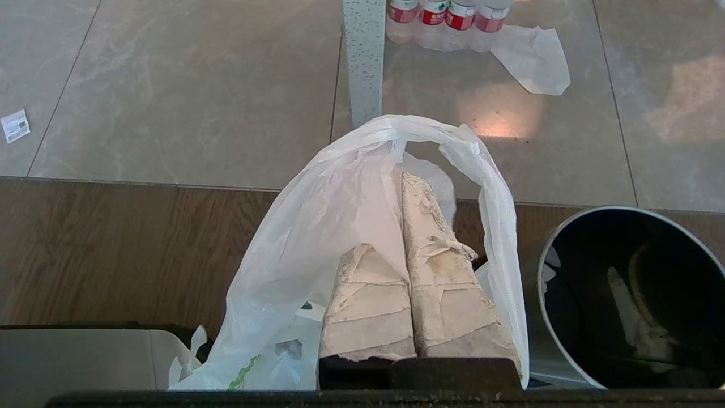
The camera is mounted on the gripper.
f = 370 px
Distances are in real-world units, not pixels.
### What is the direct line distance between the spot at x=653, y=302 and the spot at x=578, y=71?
Around 58.5 centimeters, point to point.

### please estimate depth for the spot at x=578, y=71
The depth is 82.9 centimeters.

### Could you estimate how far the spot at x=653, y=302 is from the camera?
About 45.6 centimeters.

